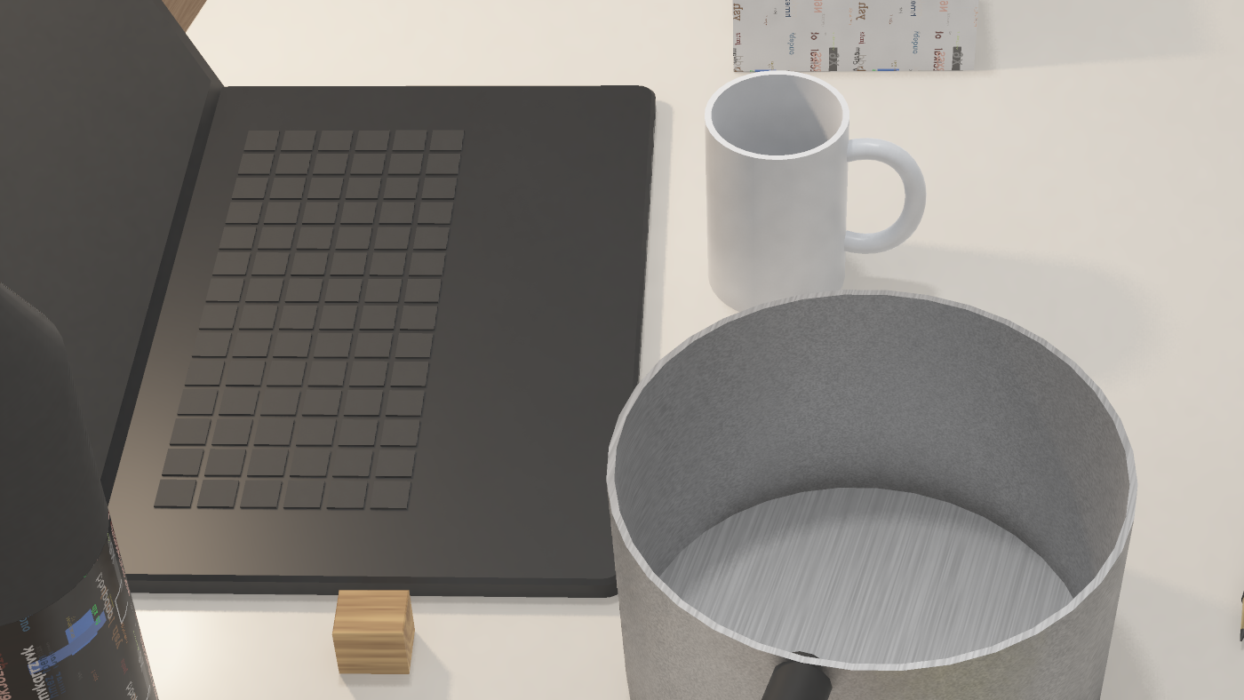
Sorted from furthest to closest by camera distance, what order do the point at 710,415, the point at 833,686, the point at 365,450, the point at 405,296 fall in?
the point at 405,296 > the point at 365,450 > the point at 710,415 > the point at 833,686

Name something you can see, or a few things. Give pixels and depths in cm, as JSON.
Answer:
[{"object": "pot", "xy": [868, 509], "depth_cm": 107.6}, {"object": "block", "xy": [373, 632], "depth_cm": 100.7}]

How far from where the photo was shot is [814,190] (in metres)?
1.123

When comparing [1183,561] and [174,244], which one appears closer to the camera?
[1183,561]

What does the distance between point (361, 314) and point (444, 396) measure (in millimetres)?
71

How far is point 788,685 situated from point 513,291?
1.186 ft

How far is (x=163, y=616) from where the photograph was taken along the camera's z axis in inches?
41.42

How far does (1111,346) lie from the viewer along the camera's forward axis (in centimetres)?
115.0

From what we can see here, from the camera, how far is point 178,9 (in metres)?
2.786

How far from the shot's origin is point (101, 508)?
86.9cm

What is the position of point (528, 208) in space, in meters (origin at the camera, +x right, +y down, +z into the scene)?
(-0.046, -0.070, 1.220)

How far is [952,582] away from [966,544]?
23 mm

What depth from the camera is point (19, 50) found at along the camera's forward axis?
3.698 feet

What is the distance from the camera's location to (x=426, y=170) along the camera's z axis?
1.243 m

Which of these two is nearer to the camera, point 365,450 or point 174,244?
point 365,450

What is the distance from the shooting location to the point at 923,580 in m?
1.045

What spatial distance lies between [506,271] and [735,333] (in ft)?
0.680

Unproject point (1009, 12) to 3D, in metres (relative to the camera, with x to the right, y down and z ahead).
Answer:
(0.210, -0.182, 1.343)
